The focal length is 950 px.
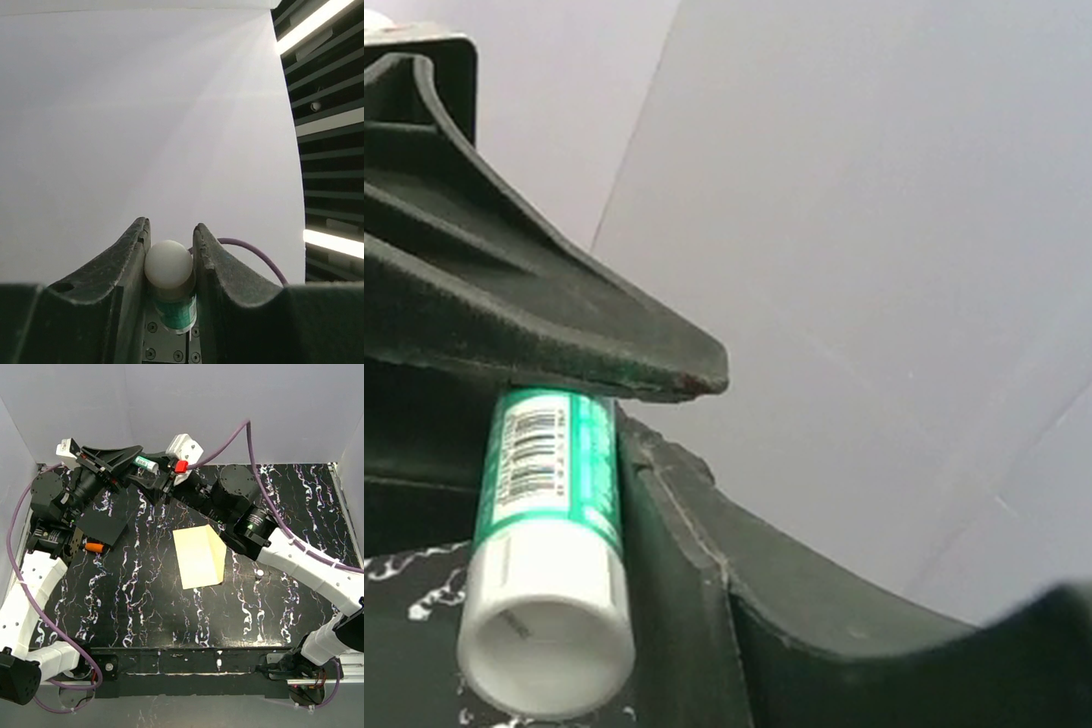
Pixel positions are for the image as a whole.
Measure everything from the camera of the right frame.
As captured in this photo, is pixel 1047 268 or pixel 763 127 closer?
pixel 1047 268

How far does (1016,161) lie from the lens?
627 mm

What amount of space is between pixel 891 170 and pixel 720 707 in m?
0.636

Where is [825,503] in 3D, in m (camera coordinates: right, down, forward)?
(0.068, 0.105, 0.754)

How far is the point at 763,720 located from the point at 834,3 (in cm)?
68.6

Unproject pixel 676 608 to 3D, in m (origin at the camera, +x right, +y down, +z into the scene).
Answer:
(-0.005, 0.023, 0.092)

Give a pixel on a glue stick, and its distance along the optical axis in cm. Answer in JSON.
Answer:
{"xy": [547, 549], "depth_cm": 10.9}

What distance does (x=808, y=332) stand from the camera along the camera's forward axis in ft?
2.451

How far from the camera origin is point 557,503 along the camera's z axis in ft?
0.380

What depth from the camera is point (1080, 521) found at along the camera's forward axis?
0.630m

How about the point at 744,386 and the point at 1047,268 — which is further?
the point at 744,386

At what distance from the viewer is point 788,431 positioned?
76.9 cm

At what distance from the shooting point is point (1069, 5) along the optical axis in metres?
0.591

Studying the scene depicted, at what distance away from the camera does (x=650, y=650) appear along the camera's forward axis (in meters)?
0.106

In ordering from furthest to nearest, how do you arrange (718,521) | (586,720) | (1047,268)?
(586,720), (1047,268), (718,521)

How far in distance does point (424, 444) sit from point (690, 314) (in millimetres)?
670

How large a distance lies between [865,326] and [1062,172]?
0.165 meters

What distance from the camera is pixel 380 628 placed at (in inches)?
24.42
